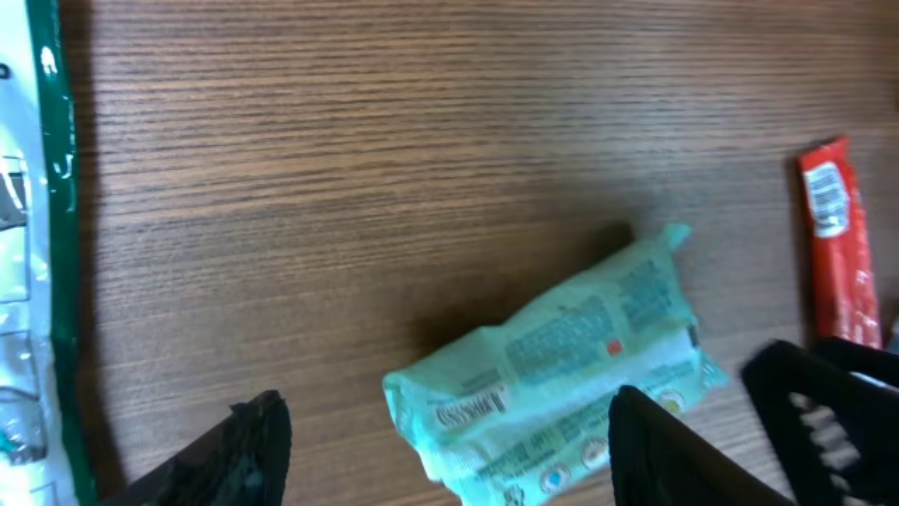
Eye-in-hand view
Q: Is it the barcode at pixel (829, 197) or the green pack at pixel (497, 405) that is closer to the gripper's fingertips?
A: the green pack
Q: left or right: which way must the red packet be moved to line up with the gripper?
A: left
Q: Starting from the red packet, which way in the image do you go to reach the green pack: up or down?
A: down
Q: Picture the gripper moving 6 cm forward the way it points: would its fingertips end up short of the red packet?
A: yes
